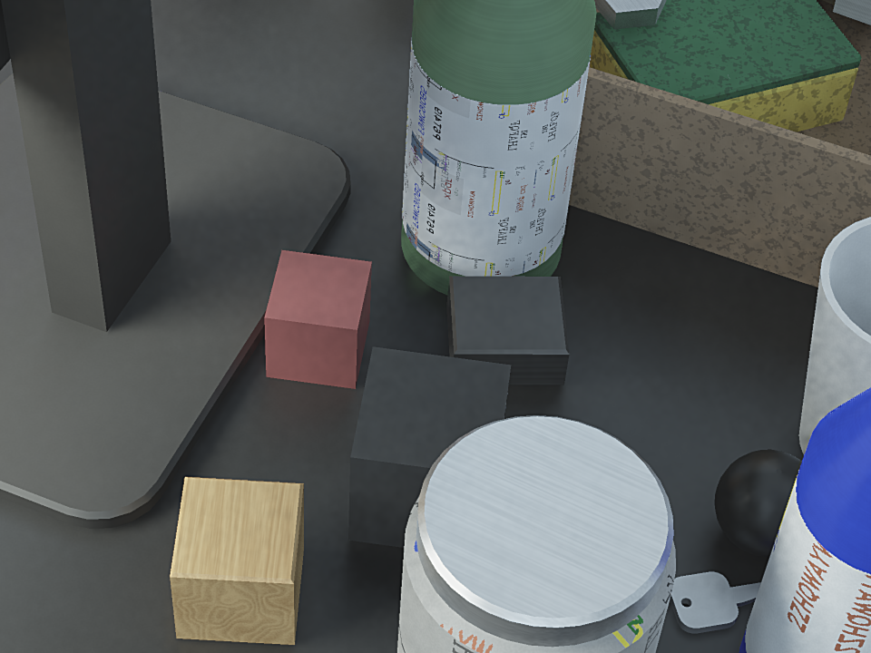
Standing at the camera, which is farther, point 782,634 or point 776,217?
point 776,217

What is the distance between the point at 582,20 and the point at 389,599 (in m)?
0.23

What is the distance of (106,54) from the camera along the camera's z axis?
0.66 meters

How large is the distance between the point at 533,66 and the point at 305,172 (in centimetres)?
16.0

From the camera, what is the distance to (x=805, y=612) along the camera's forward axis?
0.60 metres

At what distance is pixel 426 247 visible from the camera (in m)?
0.76

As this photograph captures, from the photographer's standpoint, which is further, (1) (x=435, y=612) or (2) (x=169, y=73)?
(2) (x=169, y=73)

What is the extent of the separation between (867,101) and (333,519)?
0.34m

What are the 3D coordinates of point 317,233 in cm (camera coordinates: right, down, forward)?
(-5.0, -3.9, 78.2)

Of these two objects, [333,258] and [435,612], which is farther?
[333,258]

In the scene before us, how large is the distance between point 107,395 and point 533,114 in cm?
19.7

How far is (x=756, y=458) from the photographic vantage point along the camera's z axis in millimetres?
681

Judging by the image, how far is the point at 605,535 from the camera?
0.57m

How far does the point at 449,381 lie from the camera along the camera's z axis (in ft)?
2.23

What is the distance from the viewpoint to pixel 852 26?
89.9 centimetres

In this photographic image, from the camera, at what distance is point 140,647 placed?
2.160ft

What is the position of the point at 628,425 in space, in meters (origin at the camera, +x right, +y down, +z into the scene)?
(0.077, 0.039, 0.735)
